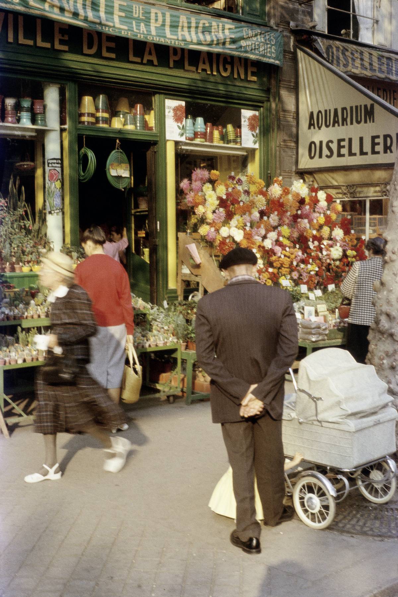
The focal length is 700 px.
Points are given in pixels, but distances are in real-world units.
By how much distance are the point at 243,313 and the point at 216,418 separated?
69 cm

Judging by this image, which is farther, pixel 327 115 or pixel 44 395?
pixel 327 115

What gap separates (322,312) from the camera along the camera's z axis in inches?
348

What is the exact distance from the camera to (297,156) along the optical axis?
10852 mm

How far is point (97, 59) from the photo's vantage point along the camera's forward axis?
873cm

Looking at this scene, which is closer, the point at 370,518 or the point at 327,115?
the point at 370,518

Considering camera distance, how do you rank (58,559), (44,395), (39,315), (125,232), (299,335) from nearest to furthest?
(58,559), (44,395), (39,315), (299,335), (125,232)

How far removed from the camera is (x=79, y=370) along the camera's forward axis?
17.2 ft

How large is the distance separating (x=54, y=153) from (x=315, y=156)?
160 inches

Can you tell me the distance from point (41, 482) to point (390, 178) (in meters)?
6.66

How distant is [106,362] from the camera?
641 cm

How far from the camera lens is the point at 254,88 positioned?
10.4m

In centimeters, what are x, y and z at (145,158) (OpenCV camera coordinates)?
(-74, -193, 966)

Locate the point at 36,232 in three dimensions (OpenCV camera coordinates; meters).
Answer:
(-1.91, -0.77, 8.22)

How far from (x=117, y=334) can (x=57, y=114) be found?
342 cm

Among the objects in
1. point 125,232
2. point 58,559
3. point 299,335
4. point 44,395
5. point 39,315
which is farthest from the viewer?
point 125,232

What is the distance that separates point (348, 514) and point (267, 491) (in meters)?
0.78

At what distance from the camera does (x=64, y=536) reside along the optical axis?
450cm

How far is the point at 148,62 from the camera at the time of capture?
920 centimetres

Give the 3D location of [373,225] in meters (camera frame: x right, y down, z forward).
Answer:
(2.73, -1.13, 10.92)

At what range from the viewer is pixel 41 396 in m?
5.31

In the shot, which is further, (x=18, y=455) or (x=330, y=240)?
(x=330, y=240)

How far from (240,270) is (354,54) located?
343 inches
